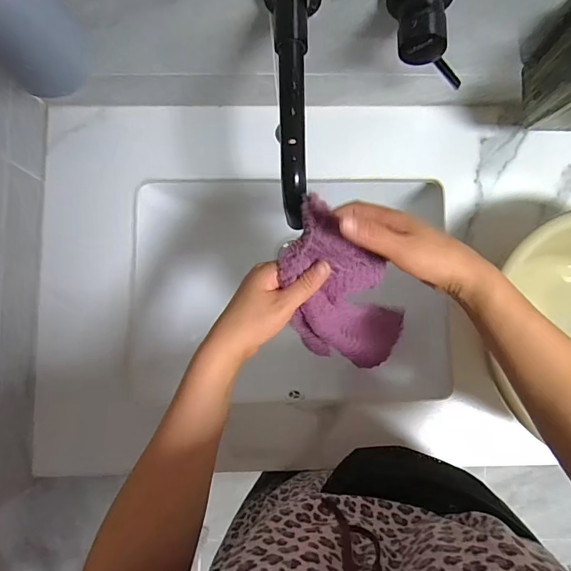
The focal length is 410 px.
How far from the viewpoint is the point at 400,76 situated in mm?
514

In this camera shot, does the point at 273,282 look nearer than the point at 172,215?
Yes

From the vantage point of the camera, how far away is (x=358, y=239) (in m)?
0.325

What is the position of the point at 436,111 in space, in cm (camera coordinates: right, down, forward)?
(21.1, -24.1, 57.3)

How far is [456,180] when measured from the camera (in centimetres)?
56.2

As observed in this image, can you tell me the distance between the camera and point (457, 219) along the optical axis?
0.553 meters

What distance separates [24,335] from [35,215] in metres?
0.154

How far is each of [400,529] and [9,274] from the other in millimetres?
495

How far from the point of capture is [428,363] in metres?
0.580

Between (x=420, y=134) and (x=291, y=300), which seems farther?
(x=420, y=134)

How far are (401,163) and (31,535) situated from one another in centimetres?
66.4

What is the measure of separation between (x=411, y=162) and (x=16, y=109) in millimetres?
501

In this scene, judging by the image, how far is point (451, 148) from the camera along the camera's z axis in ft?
1.865

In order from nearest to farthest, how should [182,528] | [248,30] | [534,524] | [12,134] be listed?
[182,528] < [248,30] < [12,134] < [534,524]

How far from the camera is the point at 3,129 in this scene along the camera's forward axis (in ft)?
1.665

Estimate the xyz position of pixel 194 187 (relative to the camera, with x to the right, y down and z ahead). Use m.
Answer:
(-0.136, -0.148, 0.647)

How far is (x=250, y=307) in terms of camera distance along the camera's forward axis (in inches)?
13.97

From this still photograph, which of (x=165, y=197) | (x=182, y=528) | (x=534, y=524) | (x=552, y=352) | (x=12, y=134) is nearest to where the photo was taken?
(x=552, y=352)

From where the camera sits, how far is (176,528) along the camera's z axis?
337 millimetres

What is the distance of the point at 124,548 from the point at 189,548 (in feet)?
0.179

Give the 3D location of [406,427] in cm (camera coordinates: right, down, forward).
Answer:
(15.4, 18.1, 51.2)

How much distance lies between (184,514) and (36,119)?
1.703 feet

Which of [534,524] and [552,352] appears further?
[534,524]
